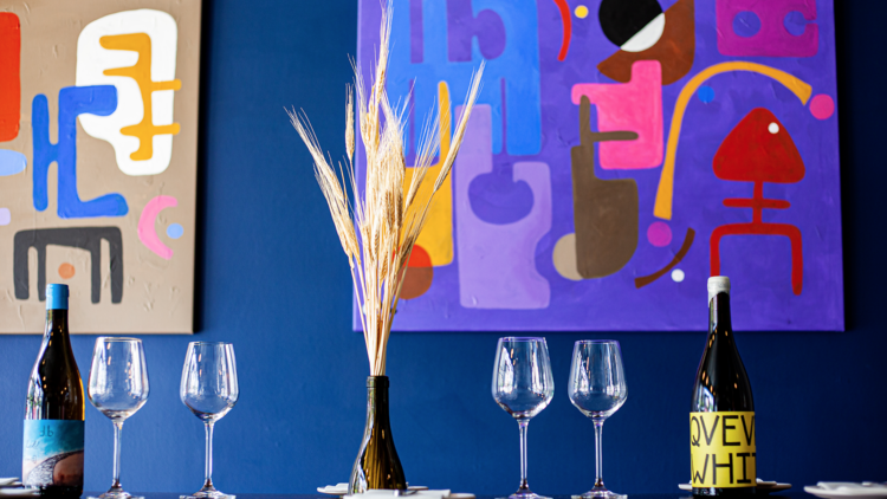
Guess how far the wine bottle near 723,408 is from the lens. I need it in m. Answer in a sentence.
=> It's 1.63 m away.
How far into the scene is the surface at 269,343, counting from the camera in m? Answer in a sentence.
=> The surface at 269,343 sits about 2.20 m away.
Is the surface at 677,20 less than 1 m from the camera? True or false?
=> false
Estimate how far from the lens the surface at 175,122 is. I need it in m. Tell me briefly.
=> Around 2.25 m.
